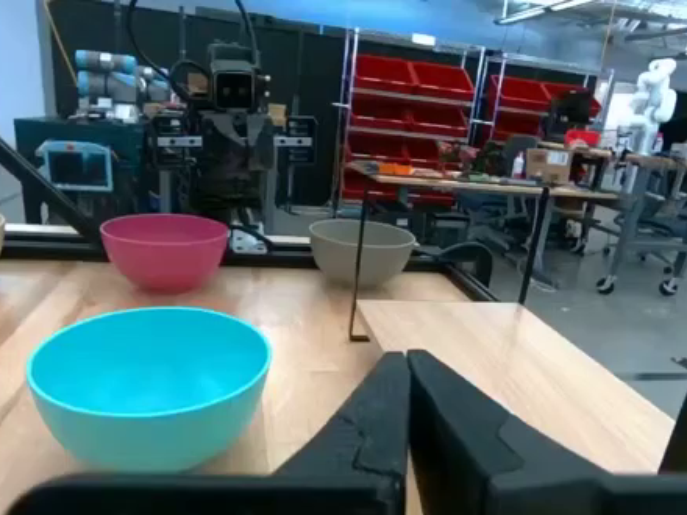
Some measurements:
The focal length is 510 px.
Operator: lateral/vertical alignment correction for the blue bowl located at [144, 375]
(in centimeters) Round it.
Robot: Left by 17 centimeters; down by 14 centimeters
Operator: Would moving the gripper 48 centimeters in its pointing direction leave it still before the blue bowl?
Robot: Nope
